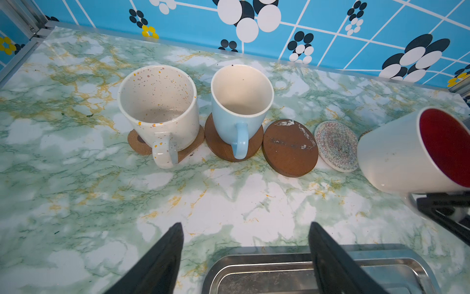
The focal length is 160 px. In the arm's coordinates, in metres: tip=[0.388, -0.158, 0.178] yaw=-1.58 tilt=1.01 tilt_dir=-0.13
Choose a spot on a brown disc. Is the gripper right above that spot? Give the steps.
Brown disc: at (289, 144)
Spot straight below the gripper: (221, 236)
Error right in the picture ≈ 0.118 m
Error up in the picture ≈ 0.141 m
Picture right, in the arm's axes = (cos(yaw), sin(yaw)) = (cos(-1.58), sin(-1.58)) = (-0.009, -1.000)
Picture up, in the arm's axes = (-sin(yaw), cos(yaw)) = (1.000, -0.009)
Move = error right · picture right + error up · picture up = 0.118 · (-0.009, -1.000) + 0.141 · (1.000, -0.009) = (0.140, -0.119) m
Target = tip + move = (0.388, -0.158) + (0.140, -0.119) = (0.528, -0.277) m
Distance to move = √(0.140² + (-0.119)²) = 0.184 m
Lined up (within 0.02 m)? 0.184 ≥ 0.02, so no
